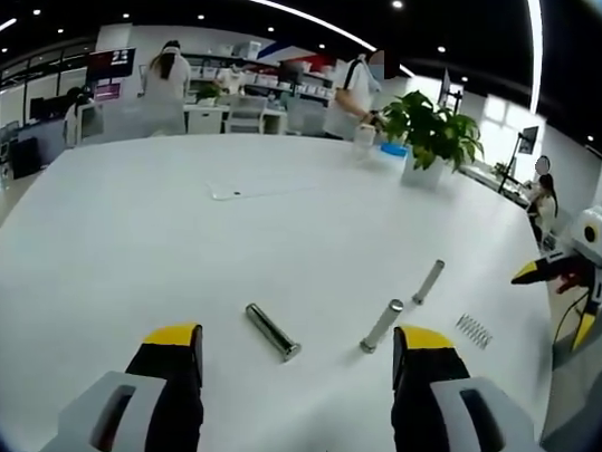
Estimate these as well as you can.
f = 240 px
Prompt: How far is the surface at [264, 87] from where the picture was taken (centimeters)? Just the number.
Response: 430.7

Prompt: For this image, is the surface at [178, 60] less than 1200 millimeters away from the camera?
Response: no

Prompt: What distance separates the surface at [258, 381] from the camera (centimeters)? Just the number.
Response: 14.4

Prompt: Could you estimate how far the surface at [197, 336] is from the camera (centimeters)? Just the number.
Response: 9.1

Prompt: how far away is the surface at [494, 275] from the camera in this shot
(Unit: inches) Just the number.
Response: 12.6

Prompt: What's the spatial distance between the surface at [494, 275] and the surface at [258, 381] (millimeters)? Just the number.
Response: 425

